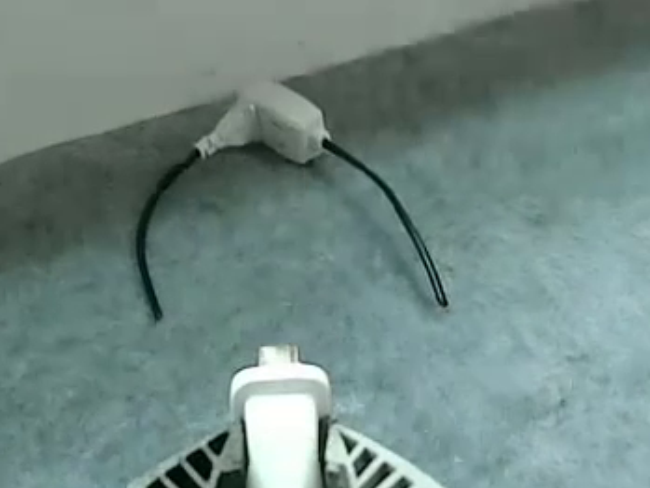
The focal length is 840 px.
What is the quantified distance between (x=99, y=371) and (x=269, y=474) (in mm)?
217

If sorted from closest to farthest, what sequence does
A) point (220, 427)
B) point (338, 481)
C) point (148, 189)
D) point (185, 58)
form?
point (338, 481) → point (220, 427) → point (148, 189) → point (185, 58)

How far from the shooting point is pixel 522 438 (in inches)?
11.51

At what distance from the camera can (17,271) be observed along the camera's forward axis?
0.375 metres

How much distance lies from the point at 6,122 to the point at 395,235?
0.710 ft

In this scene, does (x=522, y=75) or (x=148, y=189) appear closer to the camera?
(x=148, y=189)

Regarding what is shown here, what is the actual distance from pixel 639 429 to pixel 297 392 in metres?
0.204

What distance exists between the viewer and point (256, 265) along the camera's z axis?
1.235ft

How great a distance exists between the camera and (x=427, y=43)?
56.6 cm

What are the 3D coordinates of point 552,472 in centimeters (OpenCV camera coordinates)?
(7.7, 7.7, 28.1)

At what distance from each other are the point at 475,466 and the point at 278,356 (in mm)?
167

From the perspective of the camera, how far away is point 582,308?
0.349 meters

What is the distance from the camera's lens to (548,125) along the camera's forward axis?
0.475m

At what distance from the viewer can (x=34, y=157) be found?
1.498 ft

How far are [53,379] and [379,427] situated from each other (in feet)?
0.419

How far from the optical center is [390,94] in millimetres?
511

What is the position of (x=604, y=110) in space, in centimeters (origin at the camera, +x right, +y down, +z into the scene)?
(15.8, -7.5, 48.8)

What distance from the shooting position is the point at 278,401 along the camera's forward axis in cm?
13.2

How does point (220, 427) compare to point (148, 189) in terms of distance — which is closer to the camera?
point (220, 427)

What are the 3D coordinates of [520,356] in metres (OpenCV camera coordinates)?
(0.076, 0.044, 0.325)

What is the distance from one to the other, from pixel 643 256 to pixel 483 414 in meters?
0.126

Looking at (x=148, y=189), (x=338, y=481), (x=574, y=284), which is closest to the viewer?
(x=338, y=481)

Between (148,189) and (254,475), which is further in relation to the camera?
(148,189)
